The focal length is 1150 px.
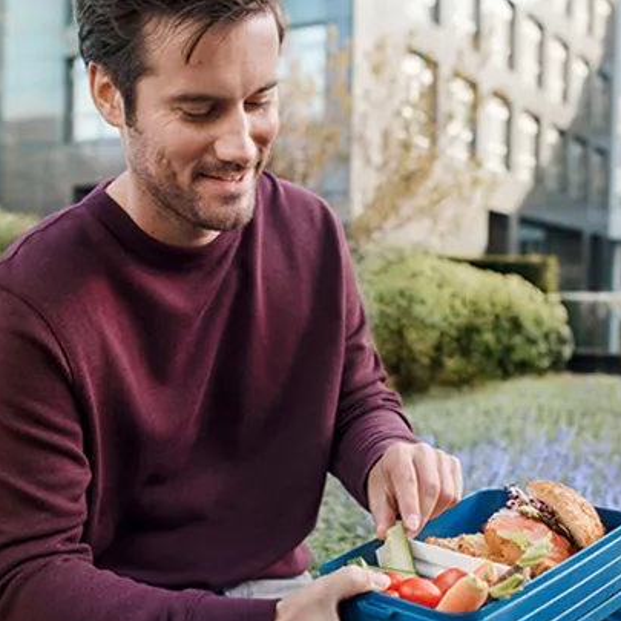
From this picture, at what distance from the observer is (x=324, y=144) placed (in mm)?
3547

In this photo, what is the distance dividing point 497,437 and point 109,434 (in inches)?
80.3

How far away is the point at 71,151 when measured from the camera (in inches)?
136

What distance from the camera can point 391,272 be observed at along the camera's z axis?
363cm

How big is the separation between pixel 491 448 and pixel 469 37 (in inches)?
55.7

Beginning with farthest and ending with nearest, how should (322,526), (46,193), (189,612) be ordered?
(46,193)
(322,526)
(189,612)

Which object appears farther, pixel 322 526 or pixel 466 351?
pixel 466 351

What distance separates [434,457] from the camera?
54.0 inches

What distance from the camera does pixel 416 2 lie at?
3585 millimetres

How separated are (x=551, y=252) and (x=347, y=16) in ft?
3.79

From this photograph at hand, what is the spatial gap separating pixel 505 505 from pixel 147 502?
445 millimetres

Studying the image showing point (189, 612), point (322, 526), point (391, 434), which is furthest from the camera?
point (322, 526)

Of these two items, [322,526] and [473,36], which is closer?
[322,526]

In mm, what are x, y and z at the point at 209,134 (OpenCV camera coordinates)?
(-114, -198, 1299)

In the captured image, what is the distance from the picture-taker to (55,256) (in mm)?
1328

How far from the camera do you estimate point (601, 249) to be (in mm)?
4135

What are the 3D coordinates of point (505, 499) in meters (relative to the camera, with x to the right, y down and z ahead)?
(0.25, 0.24, 1.44)

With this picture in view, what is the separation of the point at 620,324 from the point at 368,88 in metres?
1.32

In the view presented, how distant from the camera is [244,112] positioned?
131 cm

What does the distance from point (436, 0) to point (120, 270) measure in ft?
8.29

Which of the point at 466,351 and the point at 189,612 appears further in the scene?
the point at 466,351

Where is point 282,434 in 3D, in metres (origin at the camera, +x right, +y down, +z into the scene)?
(-0.04, 0.16, 1.48)

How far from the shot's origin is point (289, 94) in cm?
351
